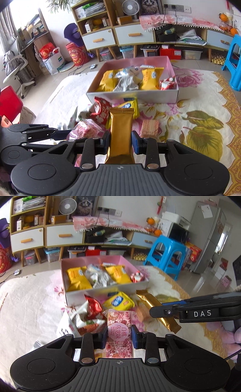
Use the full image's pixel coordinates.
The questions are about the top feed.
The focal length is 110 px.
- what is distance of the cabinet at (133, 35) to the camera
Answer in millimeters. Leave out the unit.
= 908
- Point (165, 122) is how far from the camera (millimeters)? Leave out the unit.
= 241
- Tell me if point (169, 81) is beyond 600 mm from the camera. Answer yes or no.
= No.
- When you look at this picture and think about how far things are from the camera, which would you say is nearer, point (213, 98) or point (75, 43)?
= point (213, 98)
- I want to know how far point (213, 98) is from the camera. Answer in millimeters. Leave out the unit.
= 243
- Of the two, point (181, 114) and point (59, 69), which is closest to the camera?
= point (181, 114)
